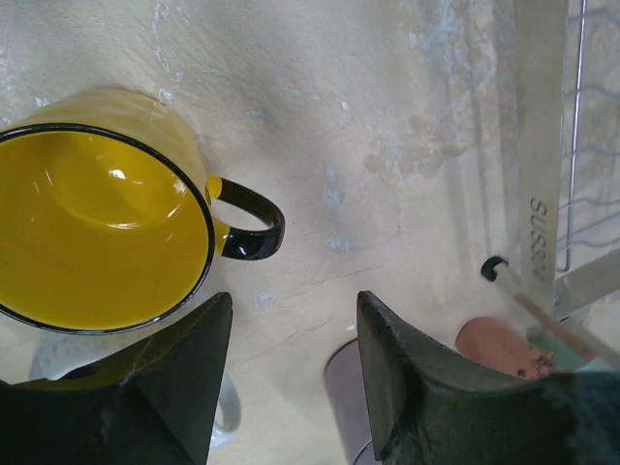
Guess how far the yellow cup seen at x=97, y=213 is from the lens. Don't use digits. twenty-one centimetres
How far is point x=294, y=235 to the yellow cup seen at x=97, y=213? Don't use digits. twelve centimetres
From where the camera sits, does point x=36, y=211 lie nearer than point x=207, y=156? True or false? true
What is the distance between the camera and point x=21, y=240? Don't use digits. sixteen centimetres
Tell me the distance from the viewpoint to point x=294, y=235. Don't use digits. twenty-six centimetres
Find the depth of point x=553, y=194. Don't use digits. twenty centimetres
